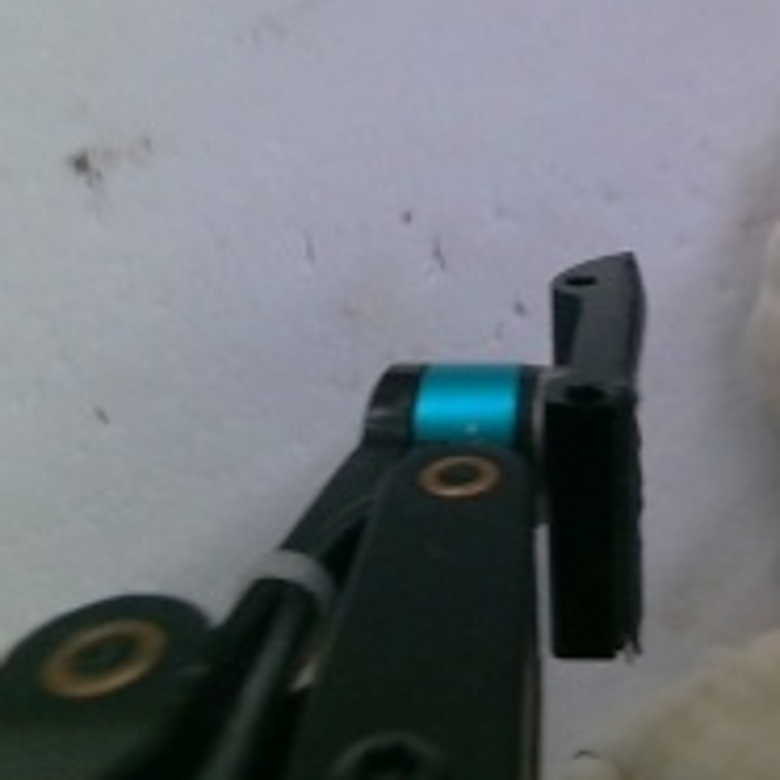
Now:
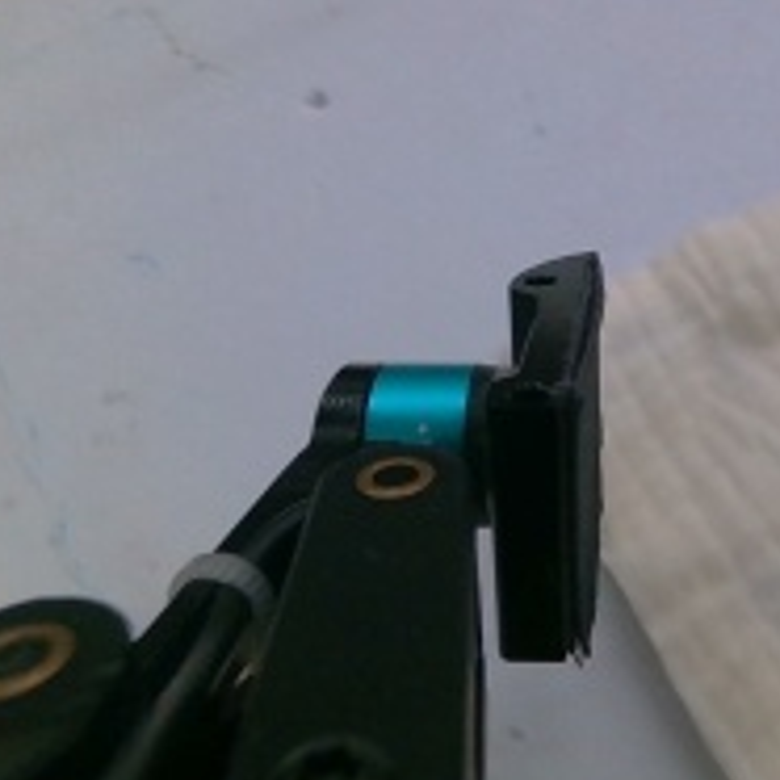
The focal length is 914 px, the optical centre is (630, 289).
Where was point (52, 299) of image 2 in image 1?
out of view
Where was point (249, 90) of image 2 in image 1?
out of view
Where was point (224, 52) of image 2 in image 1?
out of view
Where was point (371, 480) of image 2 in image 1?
on the gripper
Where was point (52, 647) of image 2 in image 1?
on the gripper
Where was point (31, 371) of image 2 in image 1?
out of view
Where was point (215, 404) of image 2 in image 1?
out of view
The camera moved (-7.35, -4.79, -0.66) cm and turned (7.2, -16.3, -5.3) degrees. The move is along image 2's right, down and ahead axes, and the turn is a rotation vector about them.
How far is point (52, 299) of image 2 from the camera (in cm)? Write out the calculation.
In image 1: out of view, so can't triangulate
Depth by eye ≈ 20.1 cm
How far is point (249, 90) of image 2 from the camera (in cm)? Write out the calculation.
In image 1: out of view, so can't triangulate
Depth by eye ≈ 23.6 cm
